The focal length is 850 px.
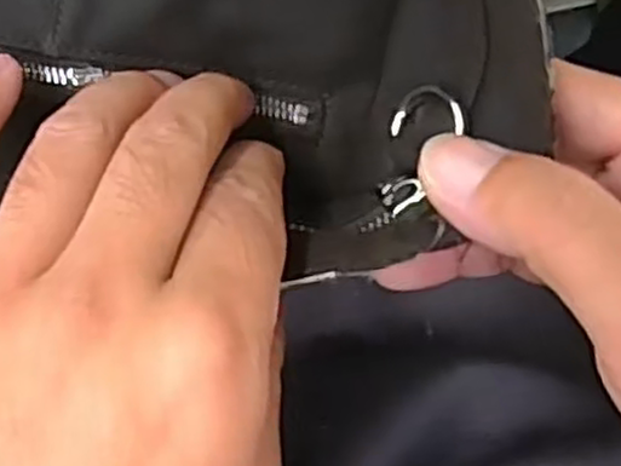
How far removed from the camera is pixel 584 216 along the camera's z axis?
0.184 metres

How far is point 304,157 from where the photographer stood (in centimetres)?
24.7

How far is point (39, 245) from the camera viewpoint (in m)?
0.161

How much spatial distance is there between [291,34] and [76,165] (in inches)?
3.23

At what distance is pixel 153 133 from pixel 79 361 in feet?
0.178

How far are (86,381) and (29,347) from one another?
0.041ft

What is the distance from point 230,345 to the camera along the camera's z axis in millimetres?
154

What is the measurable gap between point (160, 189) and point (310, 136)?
0.084m

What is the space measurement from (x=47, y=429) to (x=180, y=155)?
0.061 meters

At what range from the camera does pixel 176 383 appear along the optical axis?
148mm

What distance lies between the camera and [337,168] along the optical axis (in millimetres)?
249

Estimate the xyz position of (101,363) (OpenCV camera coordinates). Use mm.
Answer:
(-37, 22, 147)

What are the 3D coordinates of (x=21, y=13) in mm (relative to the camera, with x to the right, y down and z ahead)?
(-76, -57, 209)

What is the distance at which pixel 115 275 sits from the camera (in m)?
0.154

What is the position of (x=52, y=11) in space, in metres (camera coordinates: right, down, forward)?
(-0.068, -0.058, 0.210)

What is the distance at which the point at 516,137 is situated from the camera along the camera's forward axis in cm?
20.5

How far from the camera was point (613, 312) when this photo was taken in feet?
0.609

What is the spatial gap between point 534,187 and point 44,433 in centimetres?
11.0
